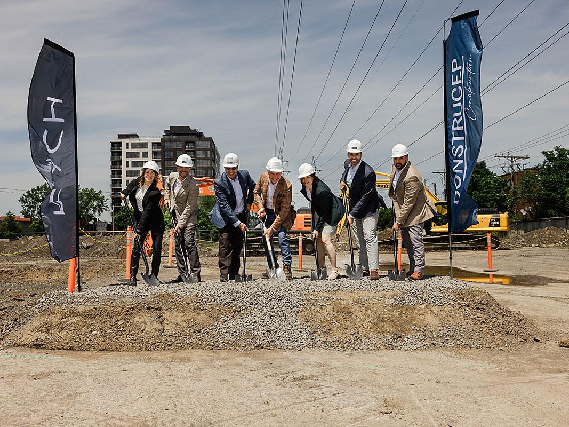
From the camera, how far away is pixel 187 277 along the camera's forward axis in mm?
7595

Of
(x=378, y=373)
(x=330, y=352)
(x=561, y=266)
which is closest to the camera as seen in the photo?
(x=378, y=373)

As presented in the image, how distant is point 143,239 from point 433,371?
4743 millimetres

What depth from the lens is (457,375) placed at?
4.63m

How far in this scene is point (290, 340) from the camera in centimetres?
577

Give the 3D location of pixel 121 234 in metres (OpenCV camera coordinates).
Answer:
(-12.14, 1.53, 37.28)

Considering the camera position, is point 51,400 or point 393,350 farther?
point 393,350

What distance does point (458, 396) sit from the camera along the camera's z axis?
13.1 feet

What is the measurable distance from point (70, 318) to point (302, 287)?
286 cm

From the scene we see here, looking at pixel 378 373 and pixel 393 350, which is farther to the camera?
pixel 393 350

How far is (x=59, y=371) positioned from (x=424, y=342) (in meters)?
3.88

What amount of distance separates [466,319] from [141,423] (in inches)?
168

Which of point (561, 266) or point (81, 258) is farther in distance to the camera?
point (81, 258)

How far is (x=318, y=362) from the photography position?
5.06m

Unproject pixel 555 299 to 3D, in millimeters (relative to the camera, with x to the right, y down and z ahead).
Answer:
(5112, 1626, 9513)

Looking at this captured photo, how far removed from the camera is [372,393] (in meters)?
4.03

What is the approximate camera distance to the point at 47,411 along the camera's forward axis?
3.53 meters

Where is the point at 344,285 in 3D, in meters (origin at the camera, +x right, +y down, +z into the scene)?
(0.82, 0.98, 6.87)

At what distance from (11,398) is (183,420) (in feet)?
4.57

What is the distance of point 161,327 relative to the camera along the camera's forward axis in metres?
5.75

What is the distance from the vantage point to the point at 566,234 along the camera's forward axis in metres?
33.5

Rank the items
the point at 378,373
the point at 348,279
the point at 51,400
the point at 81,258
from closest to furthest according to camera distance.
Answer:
1. the point at 51,400
2. the point at 378,373
3. the point at 348,279
4. the point at 81,258

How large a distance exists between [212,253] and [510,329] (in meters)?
21.2
